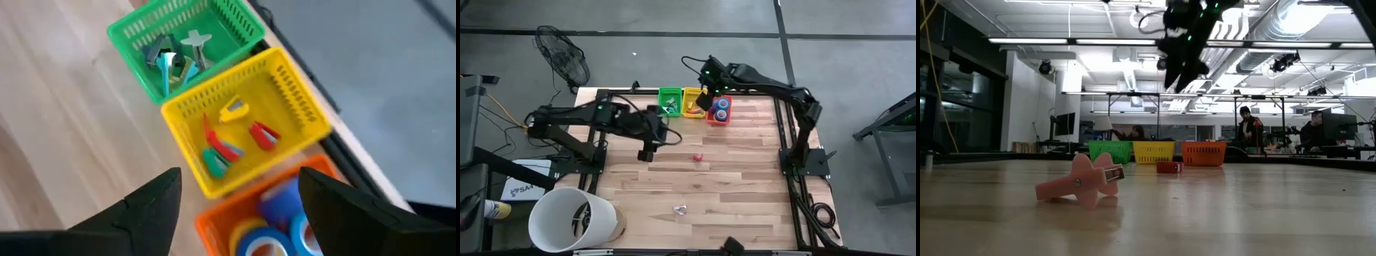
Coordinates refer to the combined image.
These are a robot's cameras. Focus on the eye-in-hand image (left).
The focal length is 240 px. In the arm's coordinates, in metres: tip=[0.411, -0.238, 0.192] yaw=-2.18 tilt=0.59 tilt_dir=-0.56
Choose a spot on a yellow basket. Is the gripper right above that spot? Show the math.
Yellow basket: at (247, 119)
Going straight down, the gripper lands at: (236, 185)
Gap right in the picture: about 0.017 m
Gap up in the picture: about 0.086 m
Picture right, in the arm's axes = (cos(yaw), sin(yaw)) = (cos(-2.18), sin(-2.18)) = (-0.572, -0.820)
Picture up, in the arm's axes = (-sin(yaw), cos(yaw)) = (0.820, -0.572)
Move = gap right * picture right + gap up * picture up = 0.017 * (-0.572, -0.820) + 0.086 * (0.820, -0.572) = (0.061, -0.063) m
New position = tip + move = (0.411, -0.238) + (0.061, -0.063) = (0.472, -0.301) m
Distance to move = sqrt(0.061^2 + (-0.063)^2) = 0.088 m
Lined up (within 0.02 m)? 0.088 >= 0.02, so no
